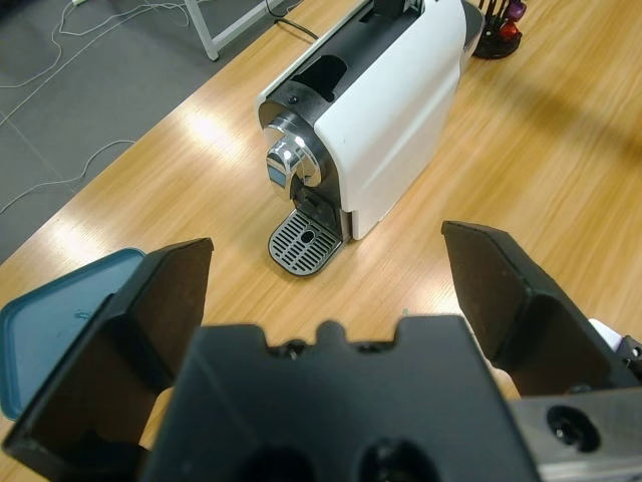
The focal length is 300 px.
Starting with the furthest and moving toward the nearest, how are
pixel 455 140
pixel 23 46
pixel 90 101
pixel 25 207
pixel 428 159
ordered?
pixel 23 46
pixel 90 101
pixel 25 207
pixel 455 140
pixel 428 159

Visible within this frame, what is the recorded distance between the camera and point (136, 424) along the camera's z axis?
0.077 metres

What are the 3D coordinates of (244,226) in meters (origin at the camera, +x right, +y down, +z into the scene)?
(-0.122, -0.050, 0.437)

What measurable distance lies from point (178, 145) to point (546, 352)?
570 mm

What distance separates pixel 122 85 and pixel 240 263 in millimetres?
1886

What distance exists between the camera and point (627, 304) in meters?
0.352

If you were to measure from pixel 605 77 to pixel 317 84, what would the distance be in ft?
1.798

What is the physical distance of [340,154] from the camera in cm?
22.8

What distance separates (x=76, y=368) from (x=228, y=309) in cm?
34.6

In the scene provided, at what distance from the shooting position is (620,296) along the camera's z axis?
0.356 meters

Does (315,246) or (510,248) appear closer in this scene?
(510,248)

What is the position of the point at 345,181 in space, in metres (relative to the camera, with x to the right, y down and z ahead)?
(0.015, -0.068, 0.254)

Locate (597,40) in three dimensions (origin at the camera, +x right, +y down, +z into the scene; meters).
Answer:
(0.477, -0.388, 0.500)

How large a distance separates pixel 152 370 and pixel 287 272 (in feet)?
1.063

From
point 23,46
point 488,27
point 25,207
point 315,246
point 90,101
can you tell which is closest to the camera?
point 315,246

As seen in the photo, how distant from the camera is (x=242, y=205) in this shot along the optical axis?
0.450 meters

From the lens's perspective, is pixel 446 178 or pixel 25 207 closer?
pixel 446 178

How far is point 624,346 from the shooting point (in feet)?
1.054

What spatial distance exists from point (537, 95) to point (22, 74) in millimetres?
2797

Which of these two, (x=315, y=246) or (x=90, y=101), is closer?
(x=315, y=246)

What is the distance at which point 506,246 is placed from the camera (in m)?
0.088

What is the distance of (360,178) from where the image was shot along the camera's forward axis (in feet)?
0.895

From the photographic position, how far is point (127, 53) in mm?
1747
